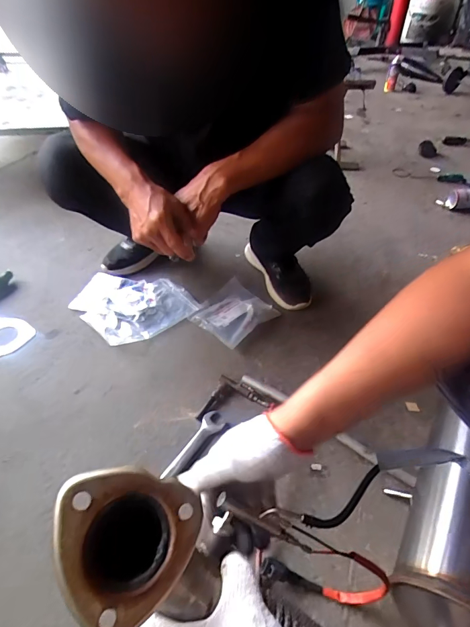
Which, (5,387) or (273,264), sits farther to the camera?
(273,264)

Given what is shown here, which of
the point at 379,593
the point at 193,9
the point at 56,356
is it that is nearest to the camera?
the point at 193,9

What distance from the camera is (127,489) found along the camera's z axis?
0.998 feet

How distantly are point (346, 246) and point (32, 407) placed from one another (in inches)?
34.20

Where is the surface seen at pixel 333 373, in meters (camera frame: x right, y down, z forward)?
(0.103, 0.063, 0.400)

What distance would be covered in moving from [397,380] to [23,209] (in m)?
1.278

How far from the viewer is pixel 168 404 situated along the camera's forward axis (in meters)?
0.714

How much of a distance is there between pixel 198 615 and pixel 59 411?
484 mm

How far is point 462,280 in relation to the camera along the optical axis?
1.242 feet

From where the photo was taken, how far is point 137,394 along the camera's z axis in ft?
2.390

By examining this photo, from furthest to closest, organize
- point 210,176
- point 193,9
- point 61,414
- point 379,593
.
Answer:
point 61,414 → point 210,176 → point 379,593 → point 193,9

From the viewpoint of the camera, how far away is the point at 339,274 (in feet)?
3.338

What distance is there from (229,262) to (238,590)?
81.5 centimetres

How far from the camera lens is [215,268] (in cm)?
101.6

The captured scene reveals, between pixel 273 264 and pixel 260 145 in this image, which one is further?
pixel 273 264

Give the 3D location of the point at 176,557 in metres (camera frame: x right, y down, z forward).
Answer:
(-0.045, 0.191, 0.300)

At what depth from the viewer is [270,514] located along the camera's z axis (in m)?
0.380

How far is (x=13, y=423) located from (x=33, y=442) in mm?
70

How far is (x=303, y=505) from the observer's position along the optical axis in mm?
599

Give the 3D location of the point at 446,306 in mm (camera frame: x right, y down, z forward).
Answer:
(208, -7, 378)

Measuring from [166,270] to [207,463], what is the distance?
2.184 ft

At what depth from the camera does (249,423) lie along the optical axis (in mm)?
413

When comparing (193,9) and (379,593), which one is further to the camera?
(379,593)
